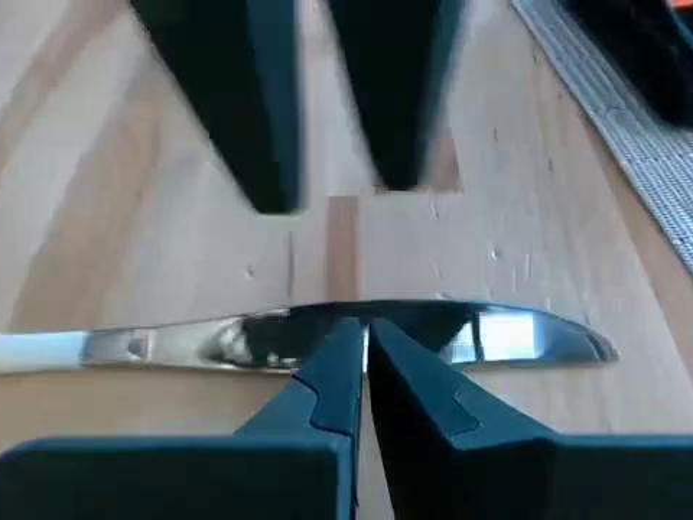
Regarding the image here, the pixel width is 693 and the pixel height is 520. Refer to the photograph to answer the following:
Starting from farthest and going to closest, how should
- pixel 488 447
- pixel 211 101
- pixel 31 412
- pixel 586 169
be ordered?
pixel 586 169, pixel 31 412, pixel 211 101, pixel 488 447

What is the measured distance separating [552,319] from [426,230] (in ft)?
0.136

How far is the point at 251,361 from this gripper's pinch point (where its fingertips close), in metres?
0.031

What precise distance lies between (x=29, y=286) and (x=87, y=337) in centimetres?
2.9

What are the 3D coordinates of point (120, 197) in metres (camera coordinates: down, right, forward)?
(-0.021, -0.075, 0.151)

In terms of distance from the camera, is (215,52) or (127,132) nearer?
(215,52)

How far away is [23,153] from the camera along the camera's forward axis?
166 mm

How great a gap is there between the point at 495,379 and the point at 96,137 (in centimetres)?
15.8

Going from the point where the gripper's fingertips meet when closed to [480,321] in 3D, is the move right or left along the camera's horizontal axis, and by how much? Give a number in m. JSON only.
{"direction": "right", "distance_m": 0.028}

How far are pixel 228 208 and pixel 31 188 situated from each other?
0.072 m

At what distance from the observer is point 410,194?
147 millimetres

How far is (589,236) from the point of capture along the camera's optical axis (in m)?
0.135

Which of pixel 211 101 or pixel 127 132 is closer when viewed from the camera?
pixel 211 101

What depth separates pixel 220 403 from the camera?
111mm

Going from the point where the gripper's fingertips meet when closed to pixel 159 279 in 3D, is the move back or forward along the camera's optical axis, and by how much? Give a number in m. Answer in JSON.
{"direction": "forward", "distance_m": 0.023}

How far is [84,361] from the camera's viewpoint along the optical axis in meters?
0.118

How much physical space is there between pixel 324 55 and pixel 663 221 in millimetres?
135

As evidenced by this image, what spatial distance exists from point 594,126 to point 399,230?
0.264 feet

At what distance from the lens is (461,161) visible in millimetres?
154

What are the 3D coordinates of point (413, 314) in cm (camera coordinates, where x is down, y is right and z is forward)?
(1.4, 1.7, 12.0)

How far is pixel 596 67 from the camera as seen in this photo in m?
0.178

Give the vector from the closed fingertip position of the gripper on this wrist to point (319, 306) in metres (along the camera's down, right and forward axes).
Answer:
(-0.006, -0.013, 0.015)

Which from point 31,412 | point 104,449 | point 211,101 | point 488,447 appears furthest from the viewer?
point 31,412

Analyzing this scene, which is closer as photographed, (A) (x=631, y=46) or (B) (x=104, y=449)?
(B) (x=104, y=449)

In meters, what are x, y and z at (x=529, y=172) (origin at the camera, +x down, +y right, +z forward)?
(-0.028, 0.057, 0.150)

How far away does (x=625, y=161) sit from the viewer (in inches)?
5.92

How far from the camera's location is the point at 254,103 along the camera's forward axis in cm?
7.1
